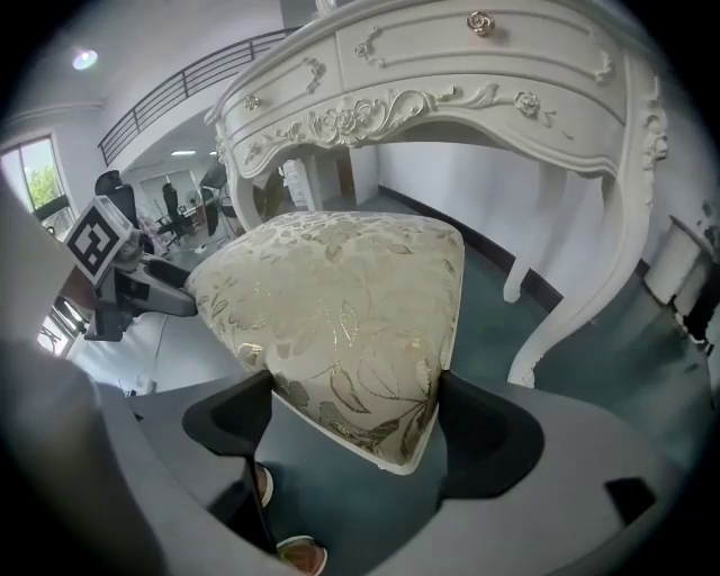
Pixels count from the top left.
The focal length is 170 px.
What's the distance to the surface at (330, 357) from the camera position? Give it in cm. roughly 7.2 centimeters
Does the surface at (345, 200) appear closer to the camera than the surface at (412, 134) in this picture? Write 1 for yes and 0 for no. 0
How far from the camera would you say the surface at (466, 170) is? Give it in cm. roughly 77.2 centimeters
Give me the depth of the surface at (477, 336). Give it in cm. roughly 54.7 centimeters
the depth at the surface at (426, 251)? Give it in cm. roughly 11.8 centimeters
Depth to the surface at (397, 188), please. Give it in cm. roughly 154.4 centimeters
